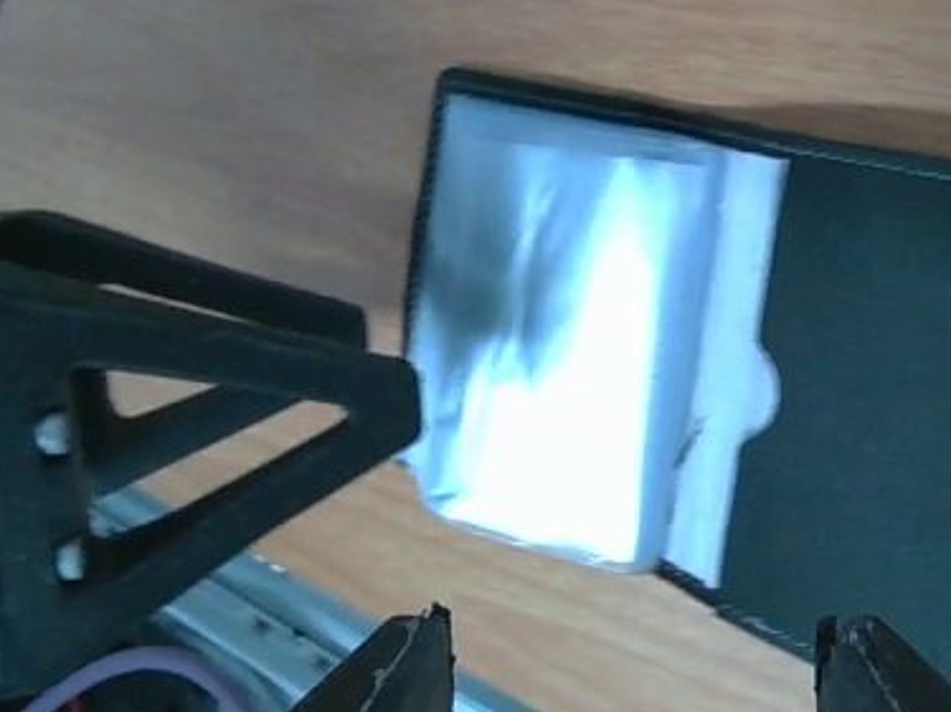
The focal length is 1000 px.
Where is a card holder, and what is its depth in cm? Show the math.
Location: (744, 361)
Opposite edges: (715, 605), (803, 137)
Apparent size = √((803 - 715)² + (605 - 137)²) = 476 px
True size ≈ 10.1 cm
Distance = focal length · true size / apparent size = 1000 · 10.1 / 476 = 21.2 cm
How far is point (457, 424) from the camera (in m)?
0.234
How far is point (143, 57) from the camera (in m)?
0.307
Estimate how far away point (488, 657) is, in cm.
26.5
